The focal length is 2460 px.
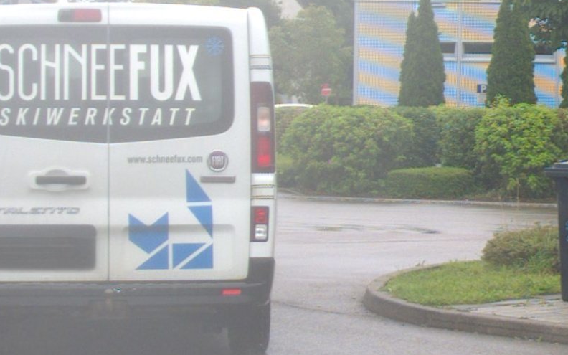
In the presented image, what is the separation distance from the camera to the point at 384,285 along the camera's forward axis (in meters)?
19.0

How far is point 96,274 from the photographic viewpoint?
1288cm

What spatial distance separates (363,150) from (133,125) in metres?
33.5

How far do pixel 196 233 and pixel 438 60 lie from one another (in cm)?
4450

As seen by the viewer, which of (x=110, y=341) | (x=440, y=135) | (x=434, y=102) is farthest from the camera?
(x=434, y=102)

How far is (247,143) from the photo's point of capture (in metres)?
13.0

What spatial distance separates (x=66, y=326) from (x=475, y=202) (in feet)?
105

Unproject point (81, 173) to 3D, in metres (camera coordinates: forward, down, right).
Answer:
(12.88, -0.02, -1.06)

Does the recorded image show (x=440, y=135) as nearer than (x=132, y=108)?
No

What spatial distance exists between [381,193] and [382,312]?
2911cm

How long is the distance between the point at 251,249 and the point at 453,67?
4428cm

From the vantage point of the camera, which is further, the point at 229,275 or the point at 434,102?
the point at 434,102

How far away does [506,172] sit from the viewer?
46511 millimetres

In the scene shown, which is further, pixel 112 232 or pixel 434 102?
pixel 434 102

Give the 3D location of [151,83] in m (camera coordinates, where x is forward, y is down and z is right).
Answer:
(12.86, -0.49, -0.69)

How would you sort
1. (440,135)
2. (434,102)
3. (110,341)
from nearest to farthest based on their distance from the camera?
(110,341)
(440,135)
(434,102)

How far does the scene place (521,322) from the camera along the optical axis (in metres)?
14.8

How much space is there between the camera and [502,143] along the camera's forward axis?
148ft

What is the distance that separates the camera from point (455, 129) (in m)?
48.9

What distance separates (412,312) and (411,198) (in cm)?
2823

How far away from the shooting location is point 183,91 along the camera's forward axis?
12953mm

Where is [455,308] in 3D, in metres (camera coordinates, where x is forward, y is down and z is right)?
(15.88, 0.84, 1.11)

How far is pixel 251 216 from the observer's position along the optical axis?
511 inches
